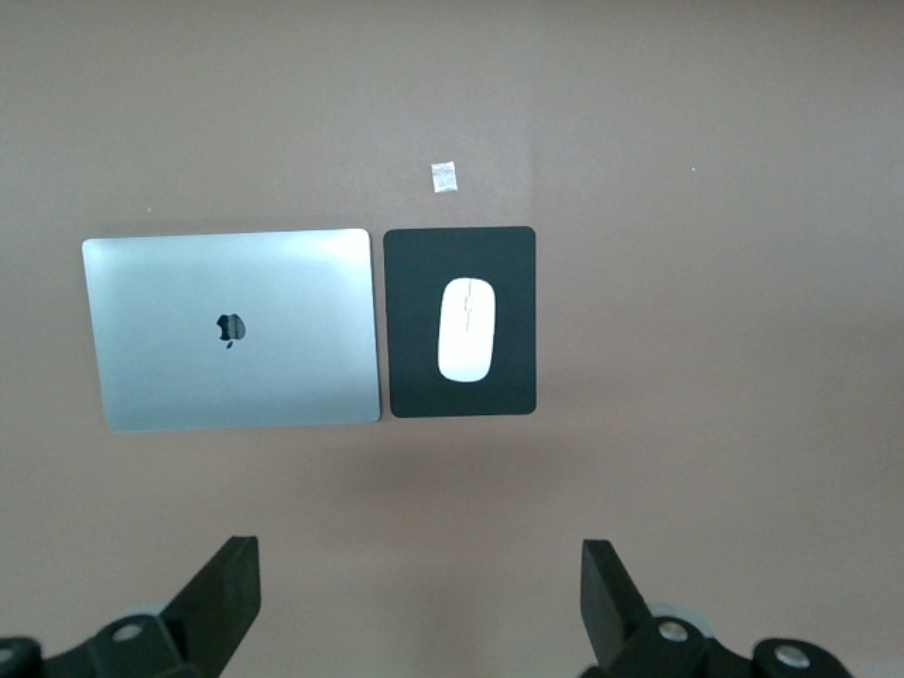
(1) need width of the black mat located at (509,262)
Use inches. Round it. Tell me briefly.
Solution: The black mat located at (509,262) is approximately 6in in width.
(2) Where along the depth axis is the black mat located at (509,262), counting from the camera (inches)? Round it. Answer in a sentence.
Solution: From the lens, the black mat located at (509,262) is about 23in away.
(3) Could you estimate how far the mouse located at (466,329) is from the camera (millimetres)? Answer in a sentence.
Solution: From where the picture was taken, the mouse located at (466,329) is about 596mm away.
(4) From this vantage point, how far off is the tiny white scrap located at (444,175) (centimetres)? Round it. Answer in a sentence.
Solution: Along the camera's viewing axis, the tiny white scrap located at (444,175) is 57cm out.
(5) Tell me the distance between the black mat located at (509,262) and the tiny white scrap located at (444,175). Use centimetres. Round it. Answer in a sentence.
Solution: The distance from the black mat located at (509,262) to the tiny white scrap located at (444,175) is 11cm.
